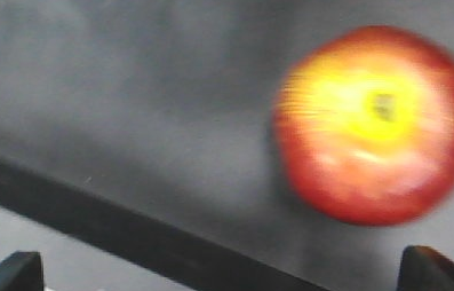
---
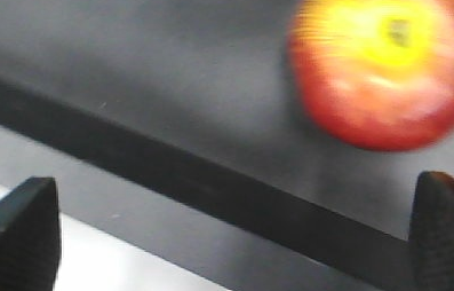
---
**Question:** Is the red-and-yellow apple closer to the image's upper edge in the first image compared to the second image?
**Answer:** No

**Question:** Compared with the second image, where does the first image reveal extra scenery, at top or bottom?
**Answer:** Top

